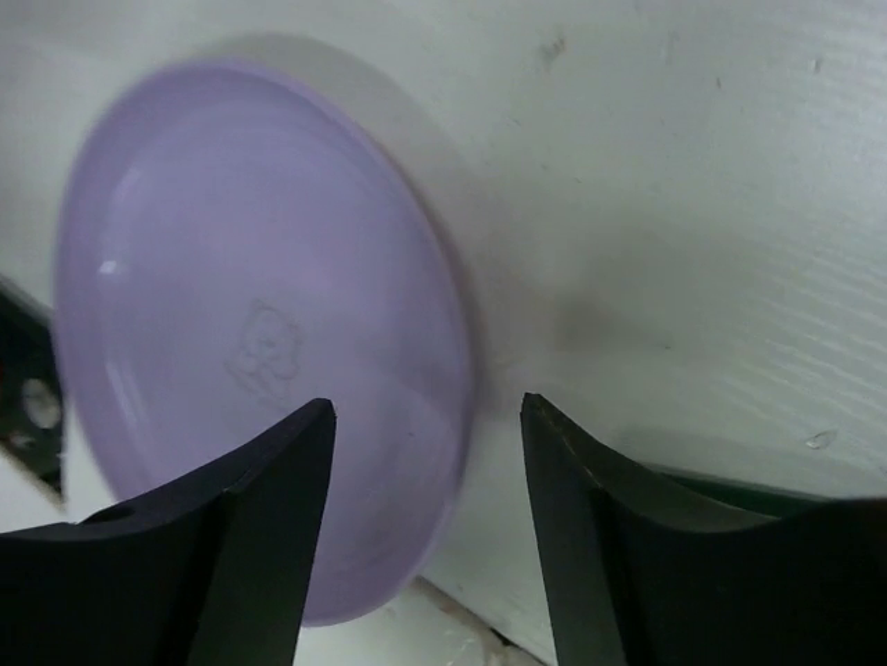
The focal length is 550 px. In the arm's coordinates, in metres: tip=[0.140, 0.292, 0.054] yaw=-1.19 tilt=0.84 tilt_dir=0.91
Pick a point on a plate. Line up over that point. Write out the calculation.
Plate: pixel (251, 262)
Where the gripper would land: (466, 387)
Error right in the image ≈ -0.088 m
Error up in the image ≈ 0.038 m
Image right, in the arm's axes = (cos(yaw), sin(yaw)) = (cos(-1.19), sin(-1.19)) = (0.372, -0.928)
Image up, in the arm's axes = (-sin(yaw), cos(yaw)) = (0.928, 0.372)
Move = error right × image right + error up × image up = -0.088 × (0.372, -0.928) + 0.038 × (0.928, 0.372) = (0.003, 0.096) m
New position = tip + move = (0.140, 0.292) + (0.003, 0.096) = (0.143, 0.388) m
Length of the move = √(0.003² + 0.096²) = 0.096 m
Already lined up (within 0.02 m)? 0.096 ≥ 0.02, so no
